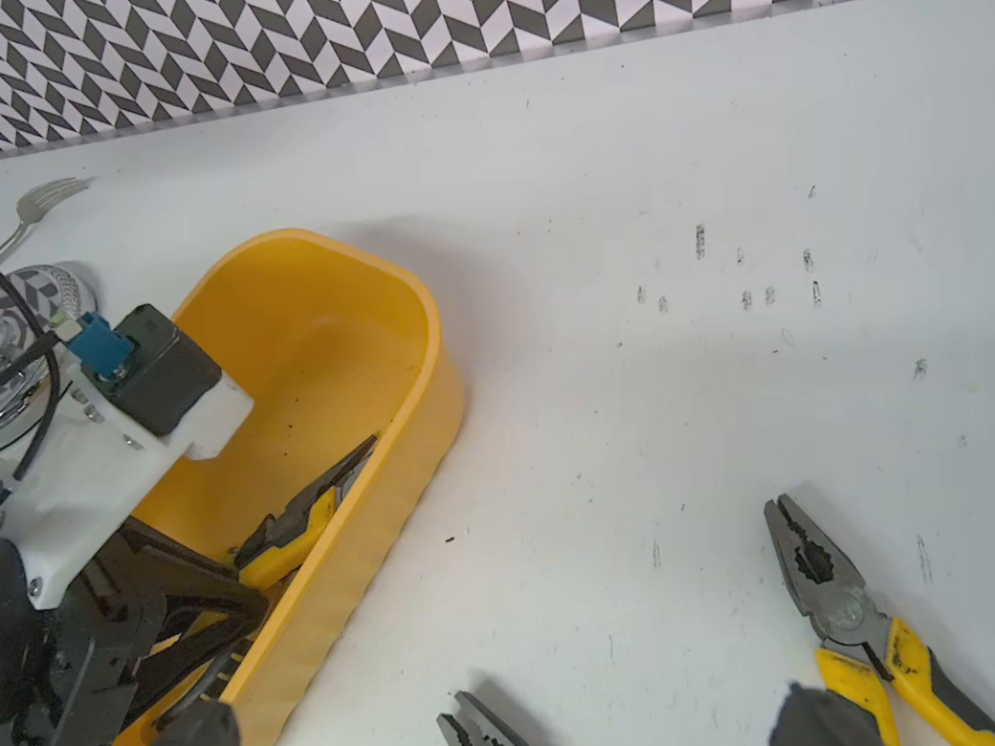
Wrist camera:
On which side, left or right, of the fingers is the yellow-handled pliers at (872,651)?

right

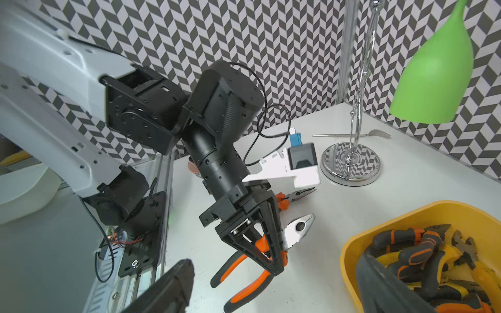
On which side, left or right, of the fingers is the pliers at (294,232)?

right

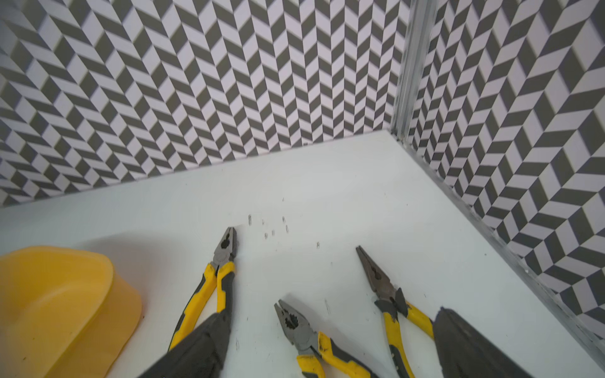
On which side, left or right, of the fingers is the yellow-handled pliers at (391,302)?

right

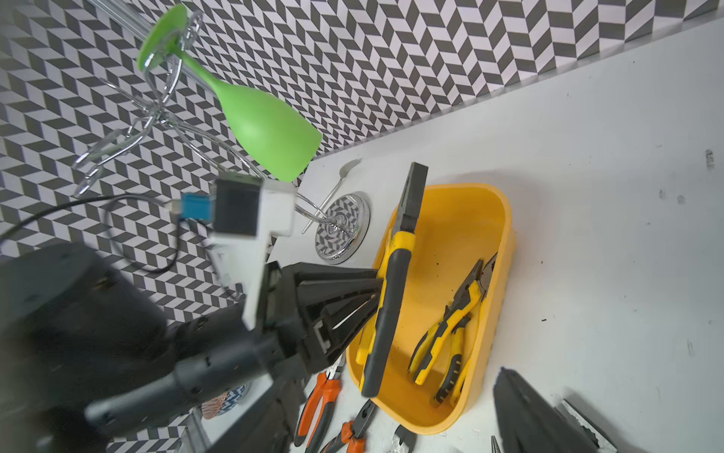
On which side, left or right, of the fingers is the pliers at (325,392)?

left

